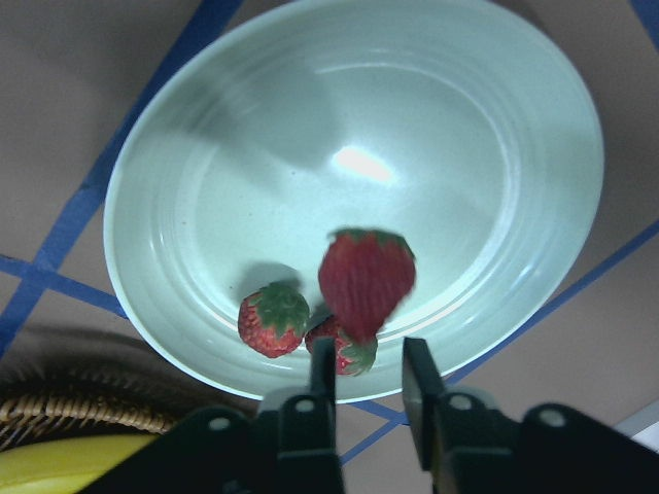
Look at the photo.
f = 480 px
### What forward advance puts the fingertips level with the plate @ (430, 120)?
About 4.1 cm, forward only.

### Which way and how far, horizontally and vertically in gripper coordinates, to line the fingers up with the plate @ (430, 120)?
It's 2.3 cm to the right and 7.9 cm up.

